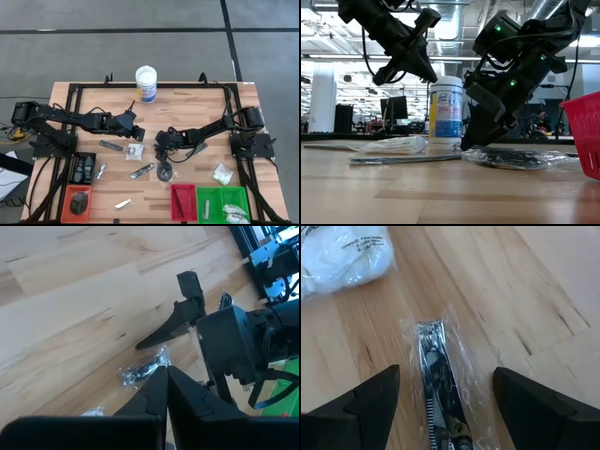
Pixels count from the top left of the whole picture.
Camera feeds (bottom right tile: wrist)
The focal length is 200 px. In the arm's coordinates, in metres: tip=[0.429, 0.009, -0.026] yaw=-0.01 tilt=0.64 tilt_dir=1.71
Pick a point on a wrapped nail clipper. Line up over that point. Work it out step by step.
Wrapped nail clipper: pixel (437, 375)
Where the gripper would land: (447, 373)
Error right in the image ~ -0.004 m
Error up in the image ~ -0.003 m
Image right, in the arm's axes = (cos(yaw), sin(yaw)) = (cos(-0.01), sin(-0.01)) = (1.000, -0.010)
Image up, in the arm's axes = (-sin(yaw), cos(yaw)) = (0.010, 1.000)
Move = error right * image right + error up * image up = -0.004 * (1.000, -0.010) + (-0.003) * (0.010, 1.000) = (-0.004, -0.003) m
Target = tip + move = (0.429, 0.009) + (-0.004, -0.003) = (0.425, 0.006) m
Distance to move = sqrt((-0.004)**2 + (-0.003)**2) = 0.005 m
Already lined up (within 0.02 m)? 0.005 < 0.02, so yes
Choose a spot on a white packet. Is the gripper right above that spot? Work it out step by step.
White packet: pixel (328, 260)
Where the gripper would land: (447, 373)
Error right in the image ~ -0.063 m
Error up in the image ~ 0.058 m
Image right, in the arm's axes = (cos(yaw), sin(yaw)) = (cos(-0.01), sin(-0.01)) = (1.000, -0.010)
Image up, in the arm's axes = (-sin(yaw), cos(yaw)) = (0.010, 1.000)
Move = error right * image right + error up * image up = -0.063 * (1.000, -0.010) + 0.058 * (0.010, 1.000) = (-0.062, 0.059) m
Target = tip + move = (0.429, 0.009) + (-0.062, 0.059) = (0.367, 0.068) m
Distance to move = sqrt((-0.062)**2 + 0.059**2) = 0.086 m
Lined up (within 0.02 m)? 0.086 >= 0.02, so no
